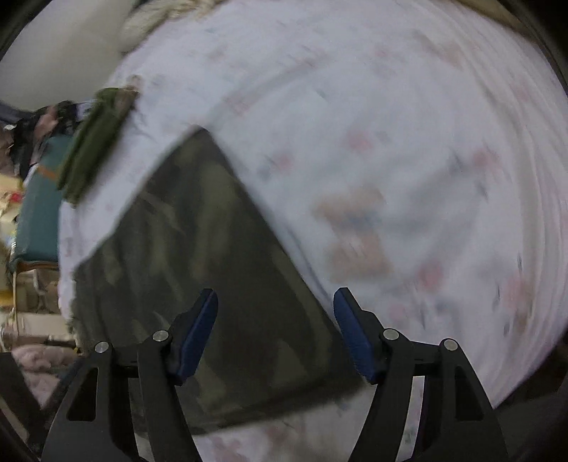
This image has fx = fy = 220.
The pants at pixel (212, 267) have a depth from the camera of 17.3 cm.
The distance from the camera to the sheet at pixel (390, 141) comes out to 13.1 cm.
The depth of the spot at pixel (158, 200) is 21.1 cm.
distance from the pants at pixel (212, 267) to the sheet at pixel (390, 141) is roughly 16.9 cm
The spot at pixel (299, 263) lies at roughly 15.4 cm from the camera.
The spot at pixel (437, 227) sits 11.2 cm from the camera.
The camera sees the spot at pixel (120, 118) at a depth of 34.2 cm.
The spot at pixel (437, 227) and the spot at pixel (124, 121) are 58.4 cm apart.
